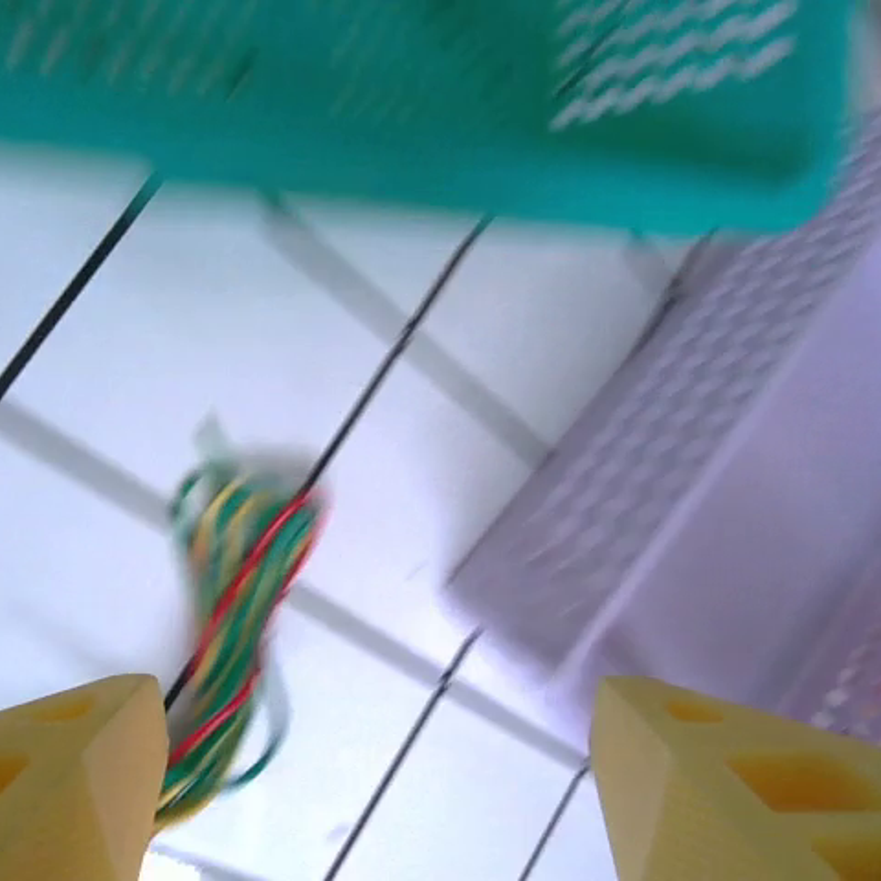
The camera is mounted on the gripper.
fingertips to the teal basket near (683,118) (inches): 8.6
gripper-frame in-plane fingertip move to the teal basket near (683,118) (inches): 3.9 to the right and 2.5 up
